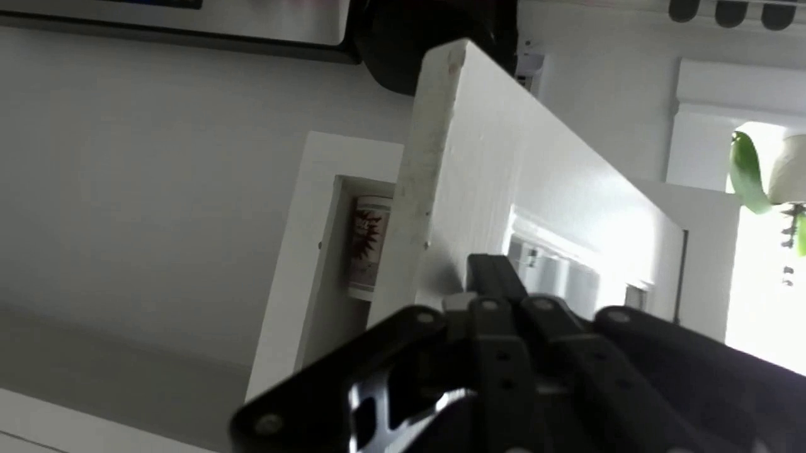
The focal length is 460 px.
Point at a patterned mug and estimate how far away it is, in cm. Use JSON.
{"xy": [368, 246], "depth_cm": 49.8}
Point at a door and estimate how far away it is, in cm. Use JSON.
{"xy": [481, 158], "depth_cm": 17.8}
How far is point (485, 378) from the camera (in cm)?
9.0
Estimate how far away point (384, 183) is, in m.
0.438
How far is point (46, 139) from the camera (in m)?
0.845
